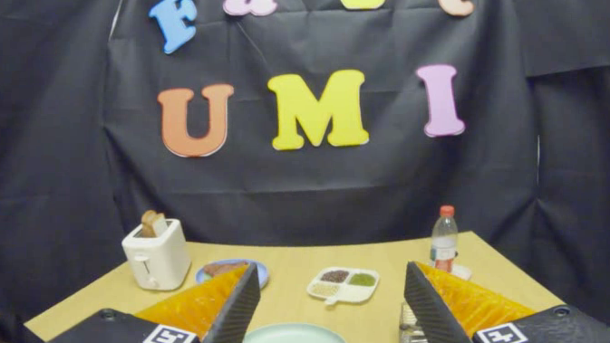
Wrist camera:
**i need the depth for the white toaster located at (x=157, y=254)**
59.1 cm

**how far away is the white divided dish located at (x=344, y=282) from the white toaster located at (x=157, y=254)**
45.5 cm

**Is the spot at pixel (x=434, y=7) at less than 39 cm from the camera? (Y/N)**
N

